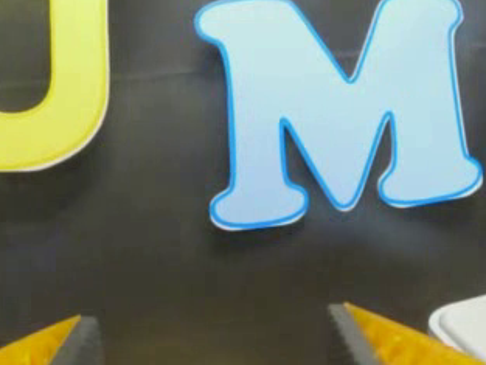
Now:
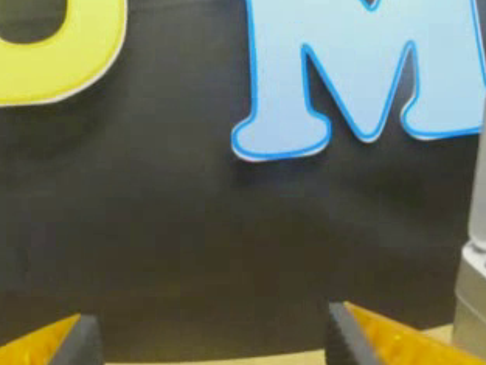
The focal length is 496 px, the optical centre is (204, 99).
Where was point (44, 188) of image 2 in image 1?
[29, 249]
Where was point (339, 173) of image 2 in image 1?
[315, 241]
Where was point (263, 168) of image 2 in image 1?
[241, 236]
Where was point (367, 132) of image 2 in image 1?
[343, 202]
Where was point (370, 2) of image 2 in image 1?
[349, 74]
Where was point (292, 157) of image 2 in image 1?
[269, 227]
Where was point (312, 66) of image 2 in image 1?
[290, 139]
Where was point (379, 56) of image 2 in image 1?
[357, 128]
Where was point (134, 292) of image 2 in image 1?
[116, 347]
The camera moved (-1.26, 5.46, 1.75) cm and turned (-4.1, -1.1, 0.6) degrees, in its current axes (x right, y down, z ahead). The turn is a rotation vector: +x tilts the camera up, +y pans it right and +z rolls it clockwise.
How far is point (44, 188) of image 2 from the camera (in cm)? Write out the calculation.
Match in image 1: (29, 249)
Lens distortion: too large to triangulate
Depth: about 61.5 cm
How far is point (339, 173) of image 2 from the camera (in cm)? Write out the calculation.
Match in image 1: (315, 241)
Lens distortion: too large to triangulate
Depth: about 62.5 cm
